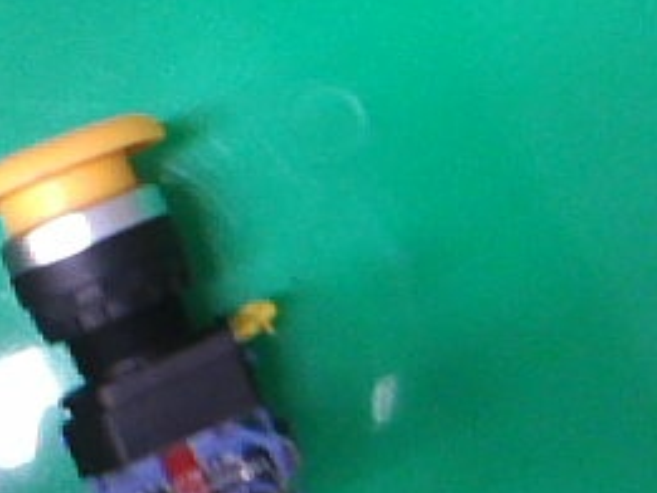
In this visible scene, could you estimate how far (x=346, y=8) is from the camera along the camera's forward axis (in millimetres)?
245

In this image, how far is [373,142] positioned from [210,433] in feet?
0.230

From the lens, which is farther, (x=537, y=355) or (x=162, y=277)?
(x=537, y=355)

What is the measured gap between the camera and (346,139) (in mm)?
244

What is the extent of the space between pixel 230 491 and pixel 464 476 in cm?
5.4

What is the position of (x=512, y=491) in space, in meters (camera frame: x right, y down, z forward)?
(0.035, 0.047, 0.240)

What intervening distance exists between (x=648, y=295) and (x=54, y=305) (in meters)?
0.116

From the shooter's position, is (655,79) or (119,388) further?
(655,79)

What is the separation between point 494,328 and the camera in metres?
0.243

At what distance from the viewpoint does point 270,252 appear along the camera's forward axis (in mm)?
240

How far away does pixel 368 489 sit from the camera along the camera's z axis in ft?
0.779

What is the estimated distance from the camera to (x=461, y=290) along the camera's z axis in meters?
0.243

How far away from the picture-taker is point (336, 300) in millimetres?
240

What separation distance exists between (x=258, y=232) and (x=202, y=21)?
4.3cm

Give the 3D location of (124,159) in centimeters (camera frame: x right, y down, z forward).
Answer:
(-3.5, -1.5, 21.1)

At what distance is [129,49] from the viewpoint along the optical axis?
241mm

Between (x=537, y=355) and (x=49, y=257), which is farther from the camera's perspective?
(x=537, y=355)

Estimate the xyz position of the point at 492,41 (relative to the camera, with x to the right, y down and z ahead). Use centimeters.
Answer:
(3.3, -4.1, 24.8)

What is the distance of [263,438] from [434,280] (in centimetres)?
5.3

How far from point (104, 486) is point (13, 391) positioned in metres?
0.036

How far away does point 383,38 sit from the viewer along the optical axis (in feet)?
0.806
